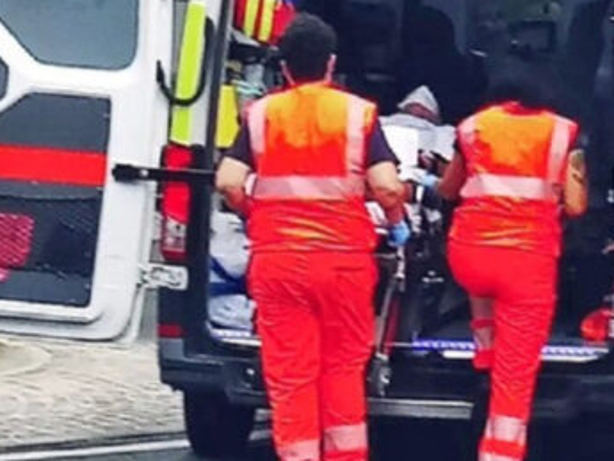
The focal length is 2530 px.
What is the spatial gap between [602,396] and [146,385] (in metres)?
3.69

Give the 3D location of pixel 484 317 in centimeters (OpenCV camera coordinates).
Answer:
(66, 32, 935)

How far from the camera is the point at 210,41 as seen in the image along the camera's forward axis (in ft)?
30.1

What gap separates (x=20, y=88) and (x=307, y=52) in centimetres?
104

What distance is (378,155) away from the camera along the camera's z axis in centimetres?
903

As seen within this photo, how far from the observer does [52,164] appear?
9127 mm

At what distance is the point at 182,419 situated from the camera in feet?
37.5

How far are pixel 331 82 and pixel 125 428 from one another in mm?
2000

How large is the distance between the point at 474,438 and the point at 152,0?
297cm

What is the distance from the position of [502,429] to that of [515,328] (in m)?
0.37

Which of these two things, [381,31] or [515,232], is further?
[381,31]

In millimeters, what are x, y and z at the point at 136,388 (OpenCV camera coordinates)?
(-825, 765, 12262)

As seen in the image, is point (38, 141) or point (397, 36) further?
point (397, 36)

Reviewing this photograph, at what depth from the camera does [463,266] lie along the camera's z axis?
9324 millimetres

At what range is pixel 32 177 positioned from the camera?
9.15 metres

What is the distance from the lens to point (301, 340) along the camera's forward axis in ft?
29.8

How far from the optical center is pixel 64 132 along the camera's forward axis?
911cm

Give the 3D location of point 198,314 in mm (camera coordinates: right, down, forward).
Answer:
(-403, 311, 9423)

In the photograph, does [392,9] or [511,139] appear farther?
[392,9]

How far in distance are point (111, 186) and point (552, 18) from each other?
127 inches

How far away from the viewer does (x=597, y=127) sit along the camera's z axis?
1074 cm
